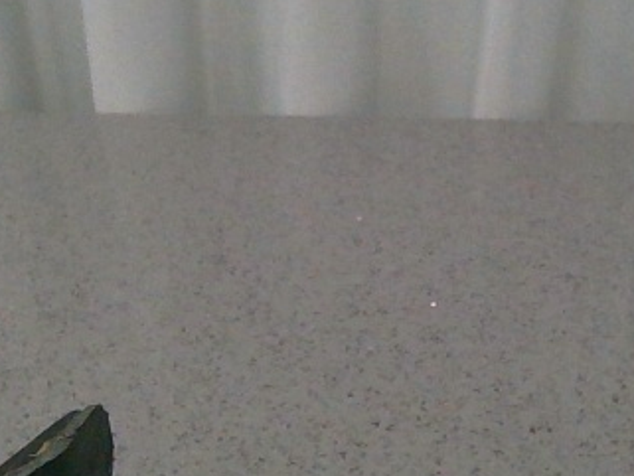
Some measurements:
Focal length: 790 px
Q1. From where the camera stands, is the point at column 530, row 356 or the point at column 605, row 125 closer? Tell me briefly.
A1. the point at column 530, row 356

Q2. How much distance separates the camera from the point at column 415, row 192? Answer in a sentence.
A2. I'd estimate 532 millimeters.

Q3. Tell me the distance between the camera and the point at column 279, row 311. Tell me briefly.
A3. 407 millimeters or so.

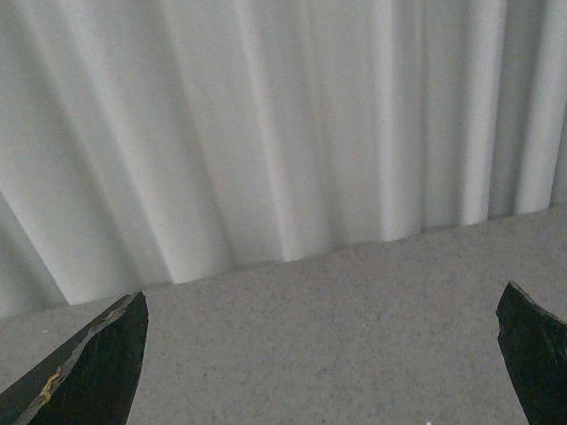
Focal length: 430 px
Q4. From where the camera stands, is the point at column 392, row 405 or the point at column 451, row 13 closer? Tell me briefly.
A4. the point at column 392, row 405

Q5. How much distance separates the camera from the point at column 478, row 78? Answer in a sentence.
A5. I'd estimate 508 millimeters.

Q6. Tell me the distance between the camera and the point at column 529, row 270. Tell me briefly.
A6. 510 millimeters or so.

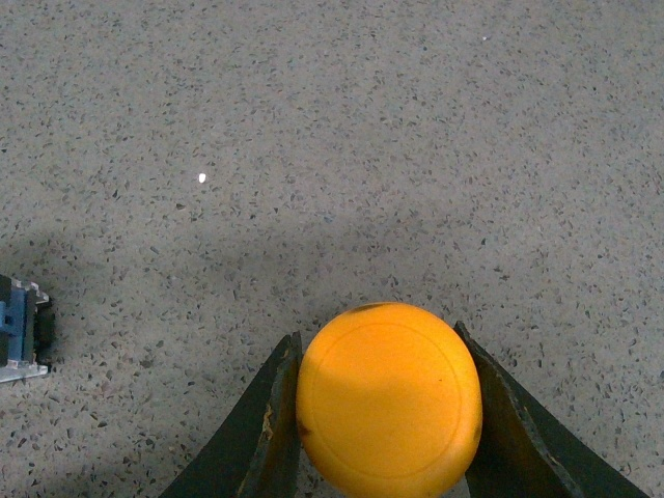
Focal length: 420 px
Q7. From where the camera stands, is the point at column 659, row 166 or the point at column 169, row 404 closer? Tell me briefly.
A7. the point at column 169, row 404

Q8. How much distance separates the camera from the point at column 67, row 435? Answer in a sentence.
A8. I'd estimate 137 millimeters.

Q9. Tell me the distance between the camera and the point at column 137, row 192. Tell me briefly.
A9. 175 millimeters or so.

